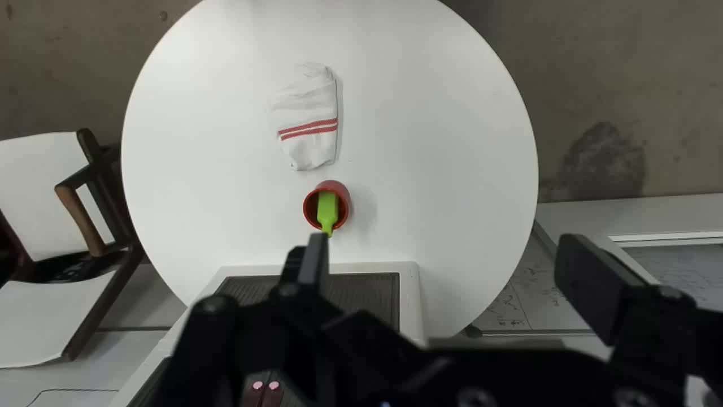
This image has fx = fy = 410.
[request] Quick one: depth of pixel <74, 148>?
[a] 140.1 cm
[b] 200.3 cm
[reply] a
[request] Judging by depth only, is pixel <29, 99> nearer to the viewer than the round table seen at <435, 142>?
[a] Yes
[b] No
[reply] b
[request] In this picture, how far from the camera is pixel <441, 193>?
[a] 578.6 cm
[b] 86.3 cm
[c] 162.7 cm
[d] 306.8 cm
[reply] b
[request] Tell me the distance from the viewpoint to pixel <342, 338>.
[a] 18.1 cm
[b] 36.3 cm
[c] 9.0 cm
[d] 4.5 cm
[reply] c
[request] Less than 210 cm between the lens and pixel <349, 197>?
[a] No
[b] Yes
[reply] b
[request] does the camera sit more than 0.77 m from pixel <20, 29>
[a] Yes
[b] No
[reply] a
